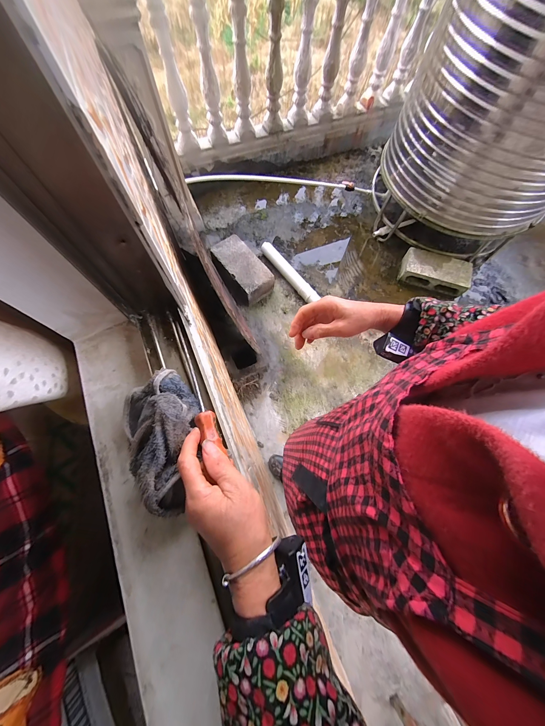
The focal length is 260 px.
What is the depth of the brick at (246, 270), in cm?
154.9
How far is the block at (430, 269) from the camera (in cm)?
160.5
